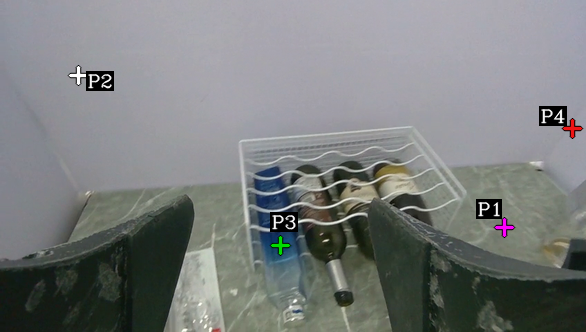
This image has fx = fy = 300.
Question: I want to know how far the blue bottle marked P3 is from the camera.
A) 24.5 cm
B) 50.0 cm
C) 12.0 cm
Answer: B

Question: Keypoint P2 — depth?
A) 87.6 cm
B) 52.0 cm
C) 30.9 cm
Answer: B

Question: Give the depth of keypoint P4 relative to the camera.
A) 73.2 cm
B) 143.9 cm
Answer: A

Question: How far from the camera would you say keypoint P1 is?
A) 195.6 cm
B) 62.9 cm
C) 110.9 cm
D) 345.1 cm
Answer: B

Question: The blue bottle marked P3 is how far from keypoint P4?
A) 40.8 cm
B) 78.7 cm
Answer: B

